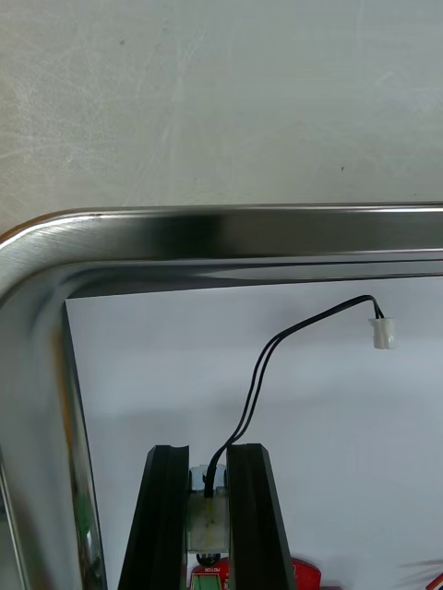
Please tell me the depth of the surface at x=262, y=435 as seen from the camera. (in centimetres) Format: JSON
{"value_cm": 13.1}
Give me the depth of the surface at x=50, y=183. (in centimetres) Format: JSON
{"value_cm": 10.6}
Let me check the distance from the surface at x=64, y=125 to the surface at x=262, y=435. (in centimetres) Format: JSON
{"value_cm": 12.0}
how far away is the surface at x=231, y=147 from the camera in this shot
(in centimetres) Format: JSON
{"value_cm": 10.7}
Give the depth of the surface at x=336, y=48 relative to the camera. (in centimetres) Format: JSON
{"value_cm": 10.3}
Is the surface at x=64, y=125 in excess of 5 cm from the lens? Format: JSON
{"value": true}
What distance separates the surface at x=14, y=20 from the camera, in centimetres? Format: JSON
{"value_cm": 9.5}
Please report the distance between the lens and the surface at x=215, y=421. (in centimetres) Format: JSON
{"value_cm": 12.7}
